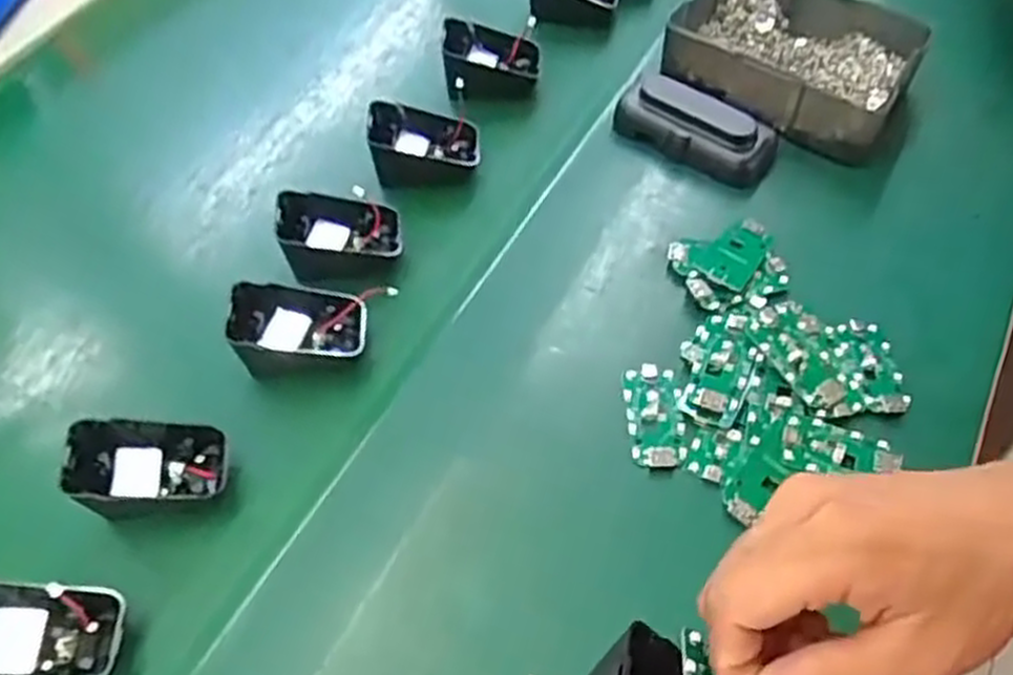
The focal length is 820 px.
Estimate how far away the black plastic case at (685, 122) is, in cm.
53.7
